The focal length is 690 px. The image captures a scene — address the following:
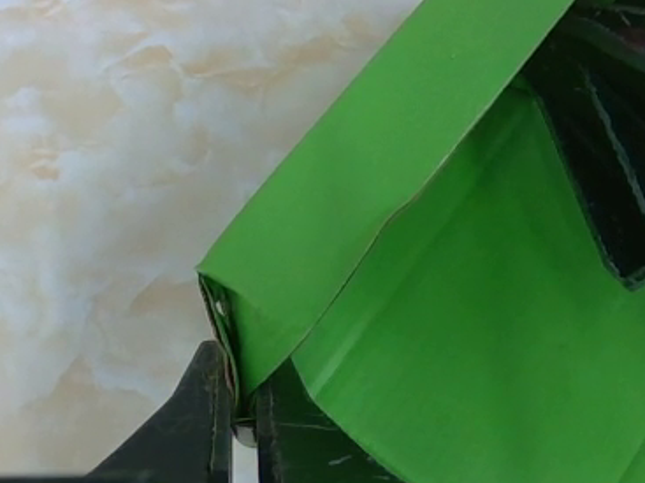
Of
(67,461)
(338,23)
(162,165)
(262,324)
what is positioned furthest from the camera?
(338,23)

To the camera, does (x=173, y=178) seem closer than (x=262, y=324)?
No

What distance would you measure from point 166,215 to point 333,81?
0.214 feet

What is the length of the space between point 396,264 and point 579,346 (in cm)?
5.5

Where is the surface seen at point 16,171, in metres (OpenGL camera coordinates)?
(-0.084, 0.020, -0.182)

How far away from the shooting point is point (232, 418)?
0.099 m

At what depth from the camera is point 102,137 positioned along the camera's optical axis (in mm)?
190

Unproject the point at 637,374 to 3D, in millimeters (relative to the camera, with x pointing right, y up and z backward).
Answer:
(86, -37, -196)

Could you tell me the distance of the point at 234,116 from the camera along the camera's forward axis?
0.659 feet

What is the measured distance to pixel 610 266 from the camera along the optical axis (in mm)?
169

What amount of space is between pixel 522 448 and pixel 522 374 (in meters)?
0.020

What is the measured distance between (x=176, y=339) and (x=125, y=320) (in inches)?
0.59

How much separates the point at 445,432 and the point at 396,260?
48mm

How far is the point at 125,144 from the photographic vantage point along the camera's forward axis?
0.191 m

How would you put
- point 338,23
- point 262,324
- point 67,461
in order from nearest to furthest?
point 262,324
point 67,461
point 338,23

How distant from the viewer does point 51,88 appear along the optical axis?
0.620 ft

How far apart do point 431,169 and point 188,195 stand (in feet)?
0.305

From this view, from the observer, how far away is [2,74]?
0.186 meters

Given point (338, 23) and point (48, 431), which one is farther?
point (338, 23)

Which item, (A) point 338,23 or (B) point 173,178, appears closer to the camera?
(B) point 173,178

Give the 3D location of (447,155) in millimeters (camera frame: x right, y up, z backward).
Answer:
(21, 14, -120)

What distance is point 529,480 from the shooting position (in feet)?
0.613

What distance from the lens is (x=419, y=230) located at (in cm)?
19.8
